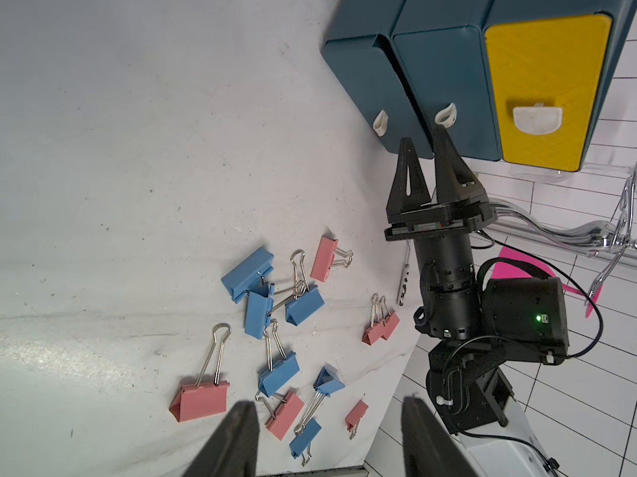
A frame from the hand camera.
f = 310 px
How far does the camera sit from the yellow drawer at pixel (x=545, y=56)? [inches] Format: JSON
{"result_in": 8.0}
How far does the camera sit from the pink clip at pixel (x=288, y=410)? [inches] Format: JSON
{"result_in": 16.3}
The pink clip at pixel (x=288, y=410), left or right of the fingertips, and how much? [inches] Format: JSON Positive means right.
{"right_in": -1.7}
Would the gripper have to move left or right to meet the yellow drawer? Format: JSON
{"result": "right"}
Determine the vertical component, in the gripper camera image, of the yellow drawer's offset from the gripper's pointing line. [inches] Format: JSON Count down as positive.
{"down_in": -3.7}
